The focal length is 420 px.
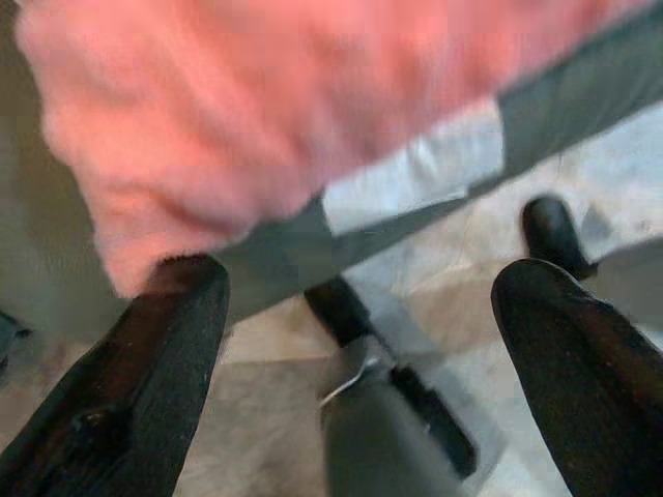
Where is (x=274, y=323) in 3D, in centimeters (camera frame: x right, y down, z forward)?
(-9.2, 11.2, 62.9)

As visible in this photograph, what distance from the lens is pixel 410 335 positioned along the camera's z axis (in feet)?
2.077

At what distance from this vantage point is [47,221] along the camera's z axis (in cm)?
15.5

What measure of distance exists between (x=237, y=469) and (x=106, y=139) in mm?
667

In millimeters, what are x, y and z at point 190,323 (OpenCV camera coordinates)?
(-26, 13, 75)

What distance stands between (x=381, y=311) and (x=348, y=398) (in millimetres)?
343

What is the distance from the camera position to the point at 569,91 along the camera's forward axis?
0.175 m

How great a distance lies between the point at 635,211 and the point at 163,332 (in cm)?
75.0

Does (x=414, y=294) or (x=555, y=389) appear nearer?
(x=555, y=389)

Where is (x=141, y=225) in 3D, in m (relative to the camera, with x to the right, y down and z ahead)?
(-0.042, -0.005, 0.090)

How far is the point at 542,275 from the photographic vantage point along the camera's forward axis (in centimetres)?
8.9

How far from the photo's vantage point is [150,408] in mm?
61

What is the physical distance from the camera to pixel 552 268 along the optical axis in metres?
0.092

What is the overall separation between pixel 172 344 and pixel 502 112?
0.153 meters

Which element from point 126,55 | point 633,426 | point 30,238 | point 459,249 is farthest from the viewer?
point 459,249

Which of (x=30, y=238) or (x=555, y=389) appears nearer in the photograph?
(x=555, y=389)

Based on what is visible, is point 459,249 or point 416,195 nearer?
point 416,195

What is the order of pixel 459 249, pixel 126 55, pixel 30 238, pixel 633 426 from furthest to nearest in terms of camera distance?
pixel 459 249
pixel 30 238
pixel 126 55
pixel 633 426

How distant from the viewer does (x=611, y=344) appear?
0.216ft

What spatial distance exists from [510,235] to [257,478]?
0.535 m

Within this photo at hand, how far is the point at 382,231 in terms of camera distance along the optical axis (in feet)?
0.635

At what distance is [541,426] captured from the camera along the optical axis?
83 mm
